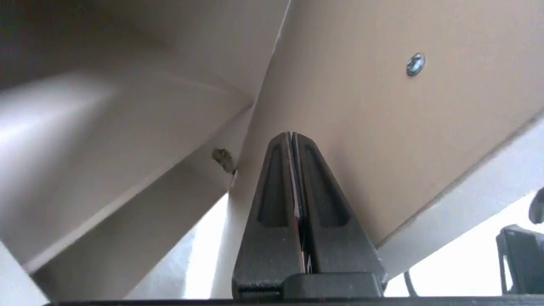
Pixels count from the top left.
(1) Can you tell if the surface at (390,92) is more than 5 cm away from the camera?
A. No B. Yes
Solution: B
(2) Does the camera see the surface at (270,26) from a shorter distance than the surface at (218,64)?
A. Yes B. No
Solution: A
(3) Find the depth of the surface at (271,25).
A. 11.0 cm B. 5.7 cm C. 21.2 cm D. 40.8 cm
Solution: D
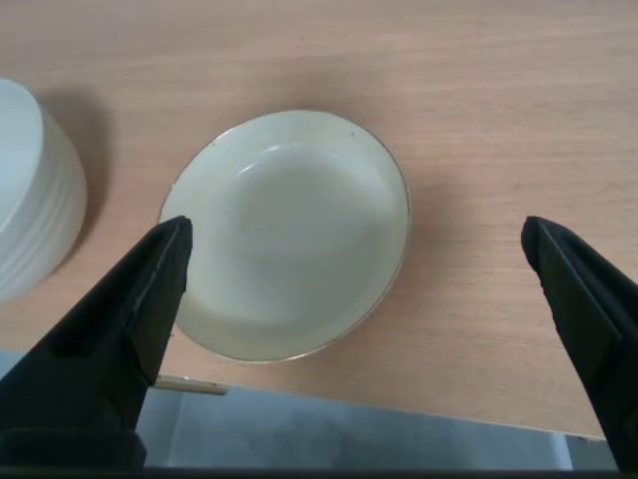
(4) Can you tell if the surface at (88,88) is more than 20 cm away from the camera?
A. No B. Yes
Solution: B
(5) Does the camera see the surface at (364,172) from a shorter distance than the surface at (380,329)?
A. No B. Yes
Solution: A
(6) Find the depth of the surface at (277,277).
A. 23.9 cm B. 67.0 cm C. 112.3 cm D. 40.0 cm
Solution: A
